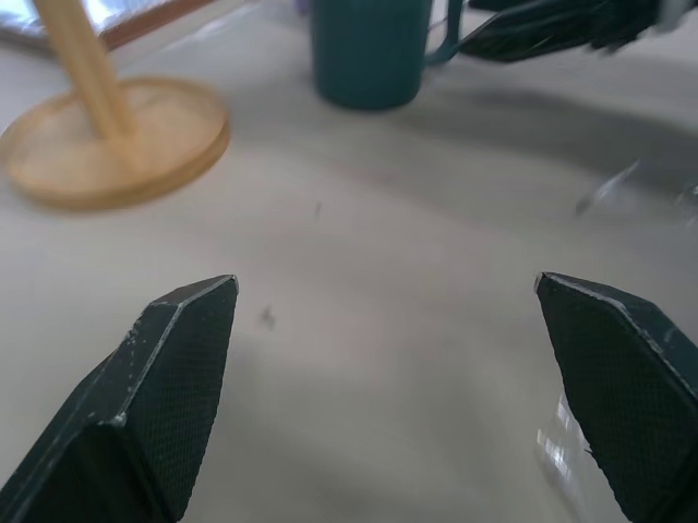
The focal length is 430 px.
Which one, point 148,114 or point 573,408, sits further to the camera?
point 148,114

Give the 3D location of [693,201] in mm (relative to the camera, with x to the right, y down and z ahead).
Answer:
(159, -29, 197)

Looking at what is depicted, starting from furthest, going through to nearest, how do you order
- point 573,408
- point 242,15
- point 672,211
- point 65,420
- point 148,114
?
point 242,15 > point 148,114 > point 672,211 > point 573,408 > point 65,420

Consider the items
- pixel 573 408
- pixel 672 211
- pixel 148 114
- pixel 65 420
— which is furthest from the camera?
pixel 148 114

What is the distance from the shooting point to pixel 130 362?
0.06 metres

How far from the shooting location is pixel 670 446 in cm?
6.1

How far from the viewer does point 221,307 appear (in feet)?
0.30

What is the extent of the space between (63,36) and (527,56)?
23.2 centimetres

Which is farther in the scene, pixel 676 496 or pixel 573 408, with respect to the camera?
pixel 573 408

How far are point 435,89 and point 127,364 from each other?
0.26 metres

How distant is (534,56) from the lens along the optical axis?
8.97 inches

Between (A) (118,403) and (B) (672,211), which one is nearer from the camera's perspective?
(A) (118,403)

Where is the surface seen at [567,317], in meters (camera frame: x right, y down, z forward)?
(0.044, 0.011, 0.087)

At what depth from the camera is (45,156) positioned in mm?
222

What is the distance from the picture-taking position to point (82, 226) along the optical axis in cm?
19.5

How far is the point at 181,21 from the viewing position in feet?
1.23

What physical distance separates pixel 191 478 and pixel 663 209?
218mm

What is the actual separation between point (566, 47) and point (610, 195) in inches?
3.25

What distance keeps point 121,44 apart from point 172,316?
1.149 ft

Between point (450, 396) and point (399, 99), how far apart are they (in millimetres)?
193

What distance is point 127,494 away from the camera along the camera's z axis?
0.06 m

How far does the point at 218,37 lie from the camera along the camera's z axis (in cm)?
35.1

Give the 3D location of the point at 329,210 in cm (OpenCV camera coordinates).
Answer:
(-0.9, -2.4, 20.0)
